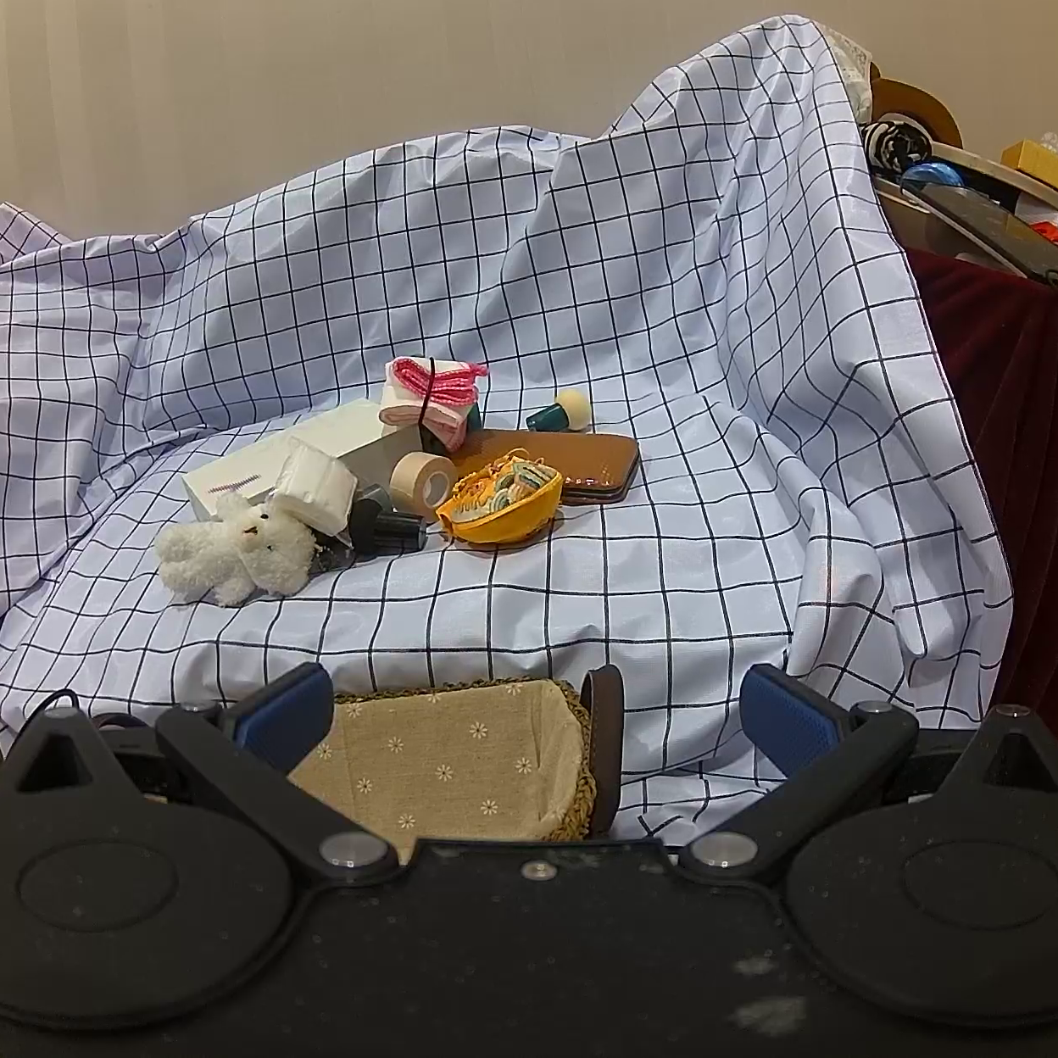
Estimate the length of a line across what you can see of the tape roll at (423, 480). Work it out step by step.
Actual span ≈ 4.4 cm
Edges: (407, 511), (435, 455)
Apparent span = √((435 - 407)² + (511 - 455)²) = 63 px
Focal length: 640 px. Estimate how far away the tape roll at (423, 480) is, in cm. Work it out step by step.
Depth = focal length · actual span / apparent span = 640 · 4.4 / 63 = 44.7 cm
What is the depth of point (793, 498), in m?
0.39
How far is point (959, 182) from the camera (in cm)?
37.6
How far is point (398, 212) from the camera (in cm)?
59.6
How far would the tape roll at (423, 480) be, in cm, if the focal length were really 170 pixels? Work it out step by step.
Depth = focal length · actual span / apparent span = 170 · 4.4 / 63 = 11.9 cm
